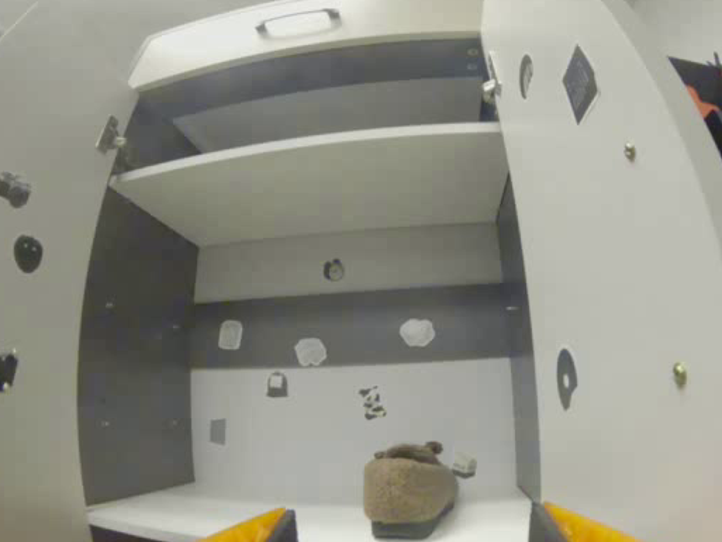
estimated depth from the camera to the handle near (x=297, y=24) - 53.2 centimeters
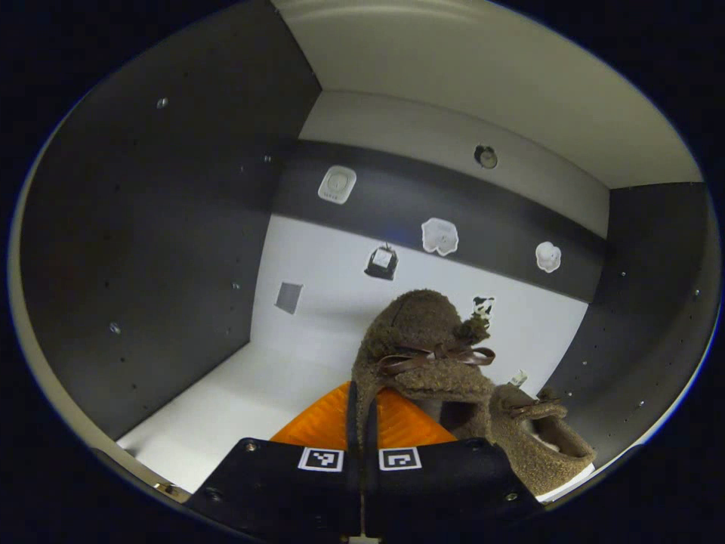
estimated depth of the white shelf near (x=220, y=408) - 17.0 centimeters
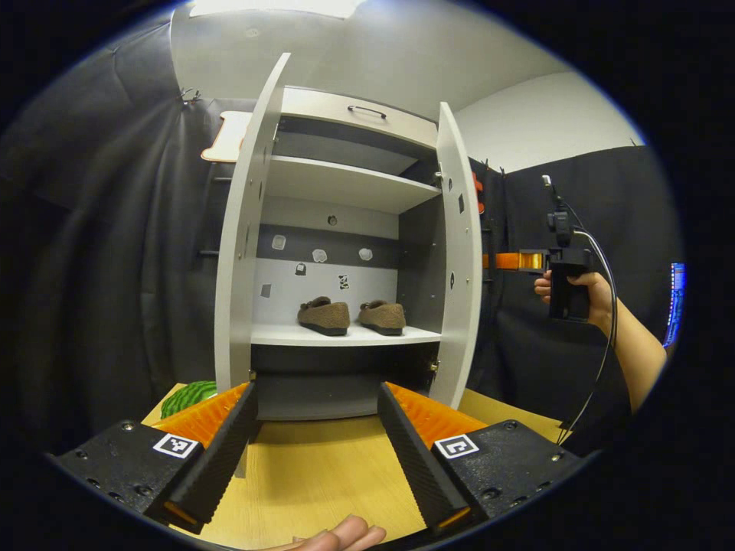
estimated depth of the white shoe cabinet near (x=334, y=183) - 62.6 centimeters
